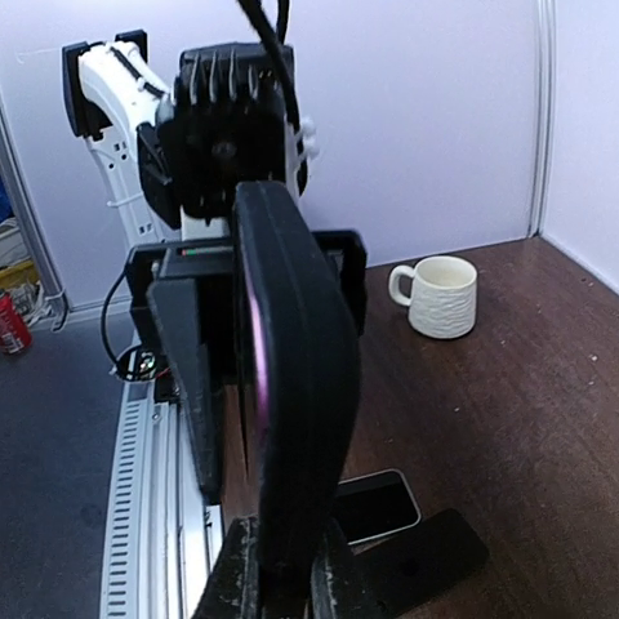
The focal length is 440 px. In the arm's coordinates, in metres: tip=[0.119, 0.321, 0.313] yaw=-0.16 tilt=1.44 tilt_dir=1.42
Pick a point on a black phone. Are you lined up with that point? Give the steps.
Black phone: pixel (374, 508)
Spot straight below the gripper: (292, 540)
Gap right in the image ~ 0.053 m
Gap up in the image ~ 0.184 m
Image right, in the arm's axes = (cos(yaw), sin(yaw)) = (cos(-0.16), sin(-0.16)) = (0.987, -0.159)
Image up, in the arm's axes = (-sin(yaw), cos(yaw)) = (0.159, 0.987)
Move = gap right * image right + gap up * image up = 0.053 * (0.987, -0.159) + 0.184 * (0.159, 0.987) = (0.082, 0.173) m
Goal = tip + move = (0.119, 0.321) + (0.082, 0.173) = (0.201, 0.494) m
Length of the move = sqrt(0.082**2 + 0.173**2) = 0.191 m
Lined up (within 0.02 m)? 0.191 >= 0.02, so no
